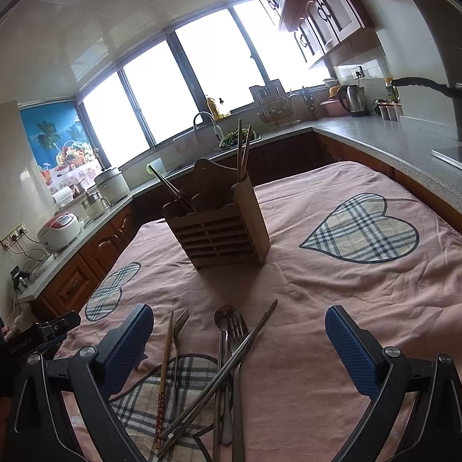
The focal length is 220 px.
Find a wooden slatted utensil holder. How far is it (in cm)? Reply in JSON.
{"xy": [226, 230], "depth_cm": 34.0}
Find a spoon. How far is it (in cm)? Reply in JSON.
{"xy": [224, 311], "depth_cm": 27.8}
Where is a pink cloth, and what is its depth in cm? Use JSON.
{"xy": [293, 350], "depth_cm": 20.9}
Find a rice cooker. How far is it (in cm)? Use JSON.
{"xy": [113, 188], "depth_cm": 160.6}
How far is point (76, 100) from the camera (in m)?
1.663
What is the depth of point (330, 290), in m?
0.257
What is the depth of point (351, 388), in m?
0.147
